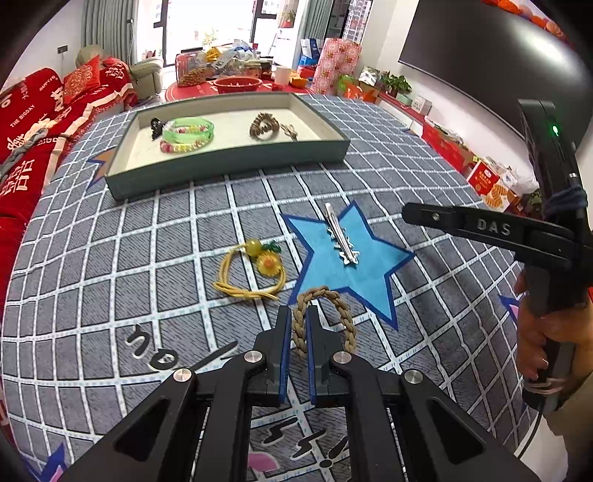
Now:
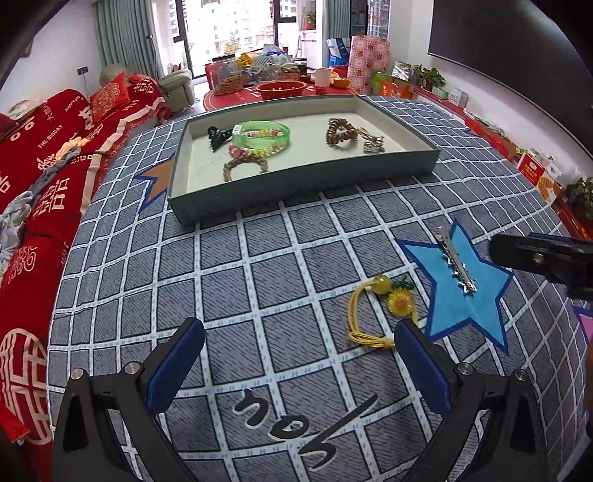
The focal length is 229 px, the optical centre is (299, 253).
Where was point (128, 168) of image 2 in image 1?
[84, 152]
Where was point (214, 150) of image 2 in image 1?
[153, 139]
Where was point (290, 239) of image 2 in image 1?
[190, 210]
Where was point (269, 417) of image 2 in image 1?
[149, 349]
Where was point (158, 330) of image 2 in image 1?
[85, 279]
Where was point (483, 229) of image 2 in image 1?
[385, 212]
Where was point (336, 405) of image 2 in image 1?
[201, 345]
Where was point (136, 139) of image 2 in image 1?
[96, 125]
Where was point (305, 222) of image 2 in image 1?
[206, 198]
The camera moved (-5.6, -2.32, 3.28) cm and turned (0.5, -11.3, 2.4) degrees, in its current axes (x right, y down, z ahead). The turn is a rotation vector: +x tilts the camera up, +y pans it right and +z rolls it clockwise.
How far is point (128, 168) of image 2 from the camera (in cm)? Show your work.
Same point in image 1: (84, 152)
Lens distortion: too large to triangulate
Depth by eye ≈ 27.7 cm
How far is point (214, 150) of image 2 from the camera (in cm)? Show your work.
Same point in image 1: (153, 139)
Lens distortion: too large to triangulate
Depth by eye ≈ 26.5 cm
